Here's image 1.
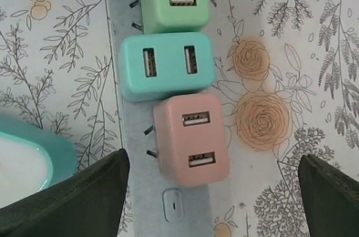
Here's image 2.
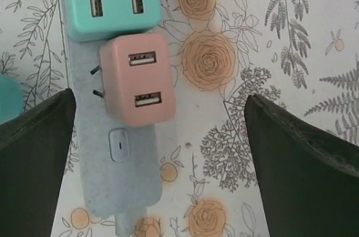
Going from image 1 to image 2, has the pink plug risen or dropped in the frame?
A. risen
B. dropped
A
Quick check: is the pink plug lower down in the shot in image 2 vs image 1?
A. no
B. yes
A
